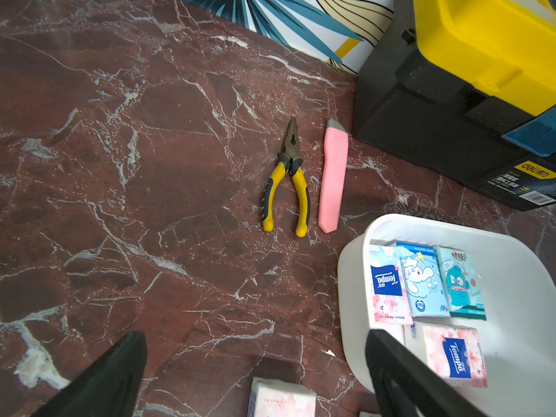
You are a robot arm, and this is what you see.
You point straight at the pliers at (289, 158) after moving 4.3 cm to the right and 0.6 cm up.
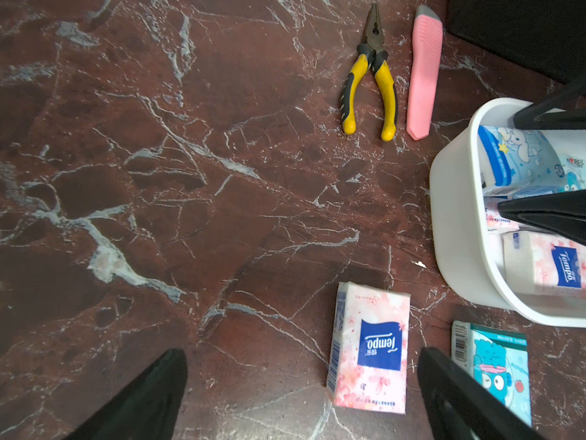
You point straight at the pink pack at (366, 379) after moving 4.3 cm to the right and 7.6 cm down.
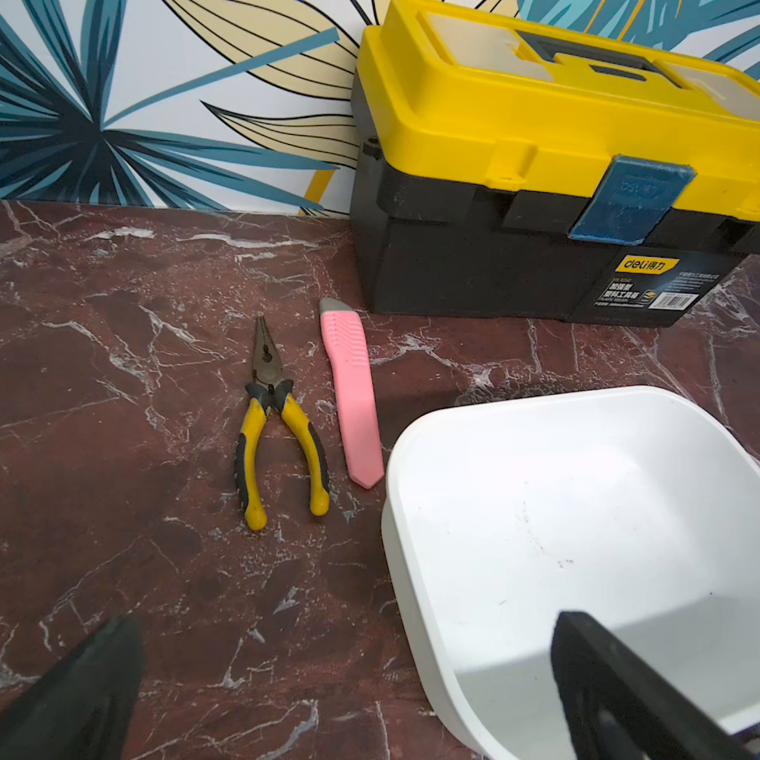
You point straight at the storage box at (577, 173) after moving 15.1 cm to the right and 7.6 cm up.
